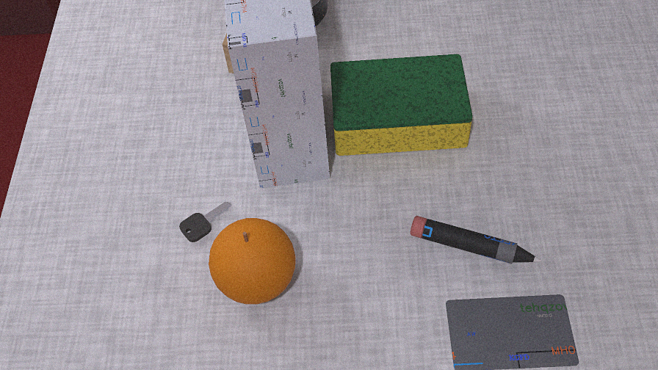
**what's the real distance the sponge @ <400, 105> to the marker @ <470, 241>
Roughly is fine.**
13 centimeters

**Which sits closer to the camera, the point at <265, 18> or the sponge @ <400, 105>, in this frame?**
The point at <265, 18>

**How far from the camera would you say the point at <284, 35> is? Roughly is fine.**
49 centimeters

